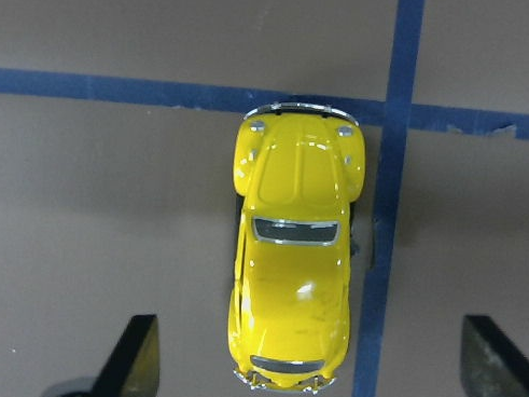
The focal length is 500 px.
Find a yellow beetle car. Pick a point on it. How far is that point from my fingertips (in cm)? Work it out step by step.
Where the fingertips would meet: at (306, 327), depth ≈ 16.0 cm
Yellow beetle car: at (292, 263), depth ≈ 16.7 cm
Forward = object depth - fingertip depth = 16.7 - 16.0 = 0.7 cm
Right of the fingertips ≈ -0.4 cm
Down from the fingertips ≈ -1.9 cm
Distance = sqrt(forward^2 + right^2 + down^2) = sqrt(0.7^2 + (-0.4)^2 + (-1.9)^2) = 2.1 cm
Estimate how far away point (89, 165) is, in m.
0.202
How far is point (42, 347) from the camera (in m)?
0.215
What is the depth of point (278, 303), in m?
0.168
